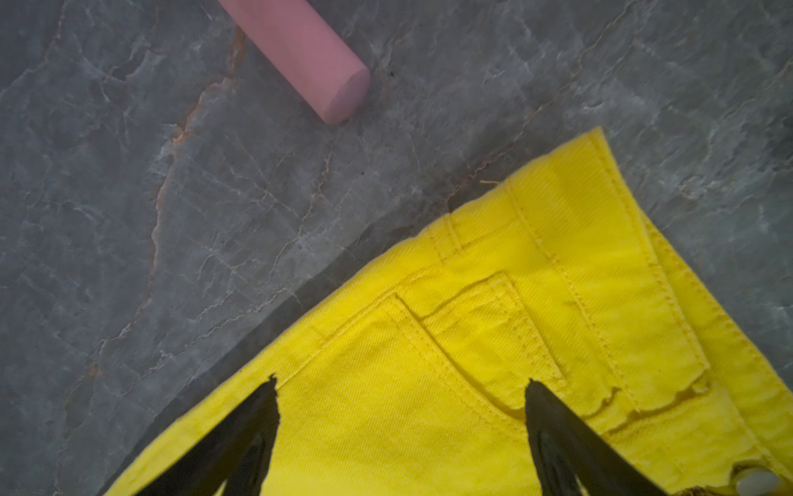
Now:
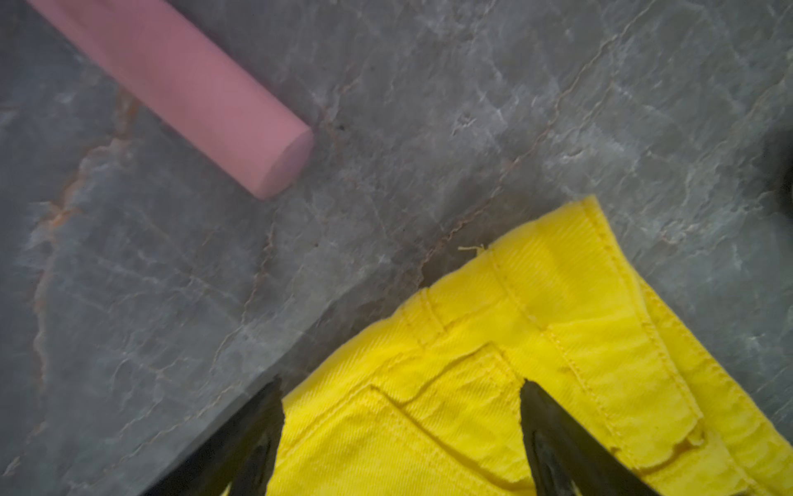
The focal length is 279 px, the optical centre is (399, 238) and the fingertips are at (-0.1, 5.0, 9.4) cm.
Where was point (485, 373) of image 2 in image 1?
[496, 298]
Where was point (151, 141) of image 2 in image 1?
[250, 81]
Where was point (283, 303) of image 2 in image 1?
[331, 220]
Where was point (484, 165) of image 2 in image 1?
[510, 112]
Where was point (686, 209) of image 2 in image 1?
[707, 165]
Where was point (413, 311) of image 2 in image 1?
[436, 228]
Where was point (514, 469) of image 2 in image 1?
[516, 396]
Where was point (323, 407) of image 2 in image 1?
[355, 308]
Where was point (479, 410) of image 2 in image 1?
[487, 332]
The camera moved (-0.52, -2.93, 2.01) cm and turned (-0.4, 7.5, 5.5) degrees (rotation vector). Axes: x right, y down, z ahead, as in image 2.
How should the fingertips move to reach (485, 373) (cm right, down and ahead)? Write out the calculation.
Match in image 1: (496, 298)
Lens distortion: small
Corrected for the turn = (496, 298) rotated by (0.4, -7.5, -5.5) degrees = (462, 286)
Disparity in y = 286 - 373 = -87 px
Pixels from centre = 286 - 238 = 48 px
Depth = (focal length × move down - pixels from centre × move ahead) / disparity = (279 × (-2.93) - 48 × 2.01) / (-87) = (-817.47 - 96.48) / (-87) = -913.95 / (-87) = 10.5 cm
Right of the camera ≈ 3.2 cm
Down from the camera ≈ 4.7 cm
Offset = (right, down, depth) - fingertips = (3.2, 4.7, 10.5) - (-0.1, 5.0, 9.4) = (3.3, -0.3, 1.1) cm
Would the fingertips close on that exact spot? maybe
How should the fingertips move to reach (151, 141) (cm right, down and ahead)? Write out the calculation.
Match in image 1: (250, 81)
Lens distortion: small, but non-square pixels can throw off triangulation
Depth ≈ 9.5 cm
Right of the camera ≈ -8.5 cm
Down from the camera ≈ -3.1 cm
Offset = (right, down, depth) - fingertips = (-8.5, -3.1, 9.5) - (-0.1, 5.0, 9.4) = (-8.4, -8.1, 0.1) cm
Would the fingertips close on that exact spot? no
